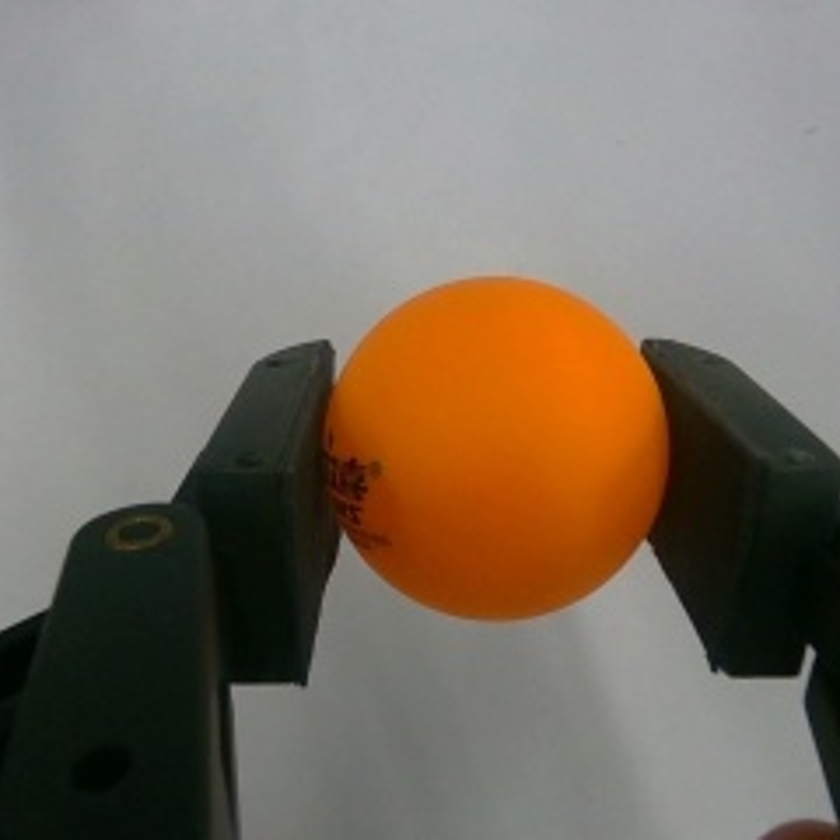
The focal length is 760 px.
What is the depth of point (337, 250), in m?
0.190
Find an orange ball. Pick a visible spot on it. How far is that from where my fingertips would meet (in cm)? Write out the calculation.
Where the fingertips would meet: pixel (492, 463), depth ≈ 11.2 cm
Orange ball: pixel (498, 411), depth ≈ 8.5 cm
Forward = object depth - fingertip depth = 8.5 - 11.2 = -2.7 cm
Right of the fingertips ≈ -0.2 cm
Down from the fingertips ≈ -0.7 cm
Total distance = √(forward² + right² + down²) = √((-2.7)² + (-0.2)² + (-0.7)²) = 2.8 cm
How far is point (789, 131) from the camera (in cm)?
18.6
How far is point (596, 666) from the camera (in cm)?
17.1
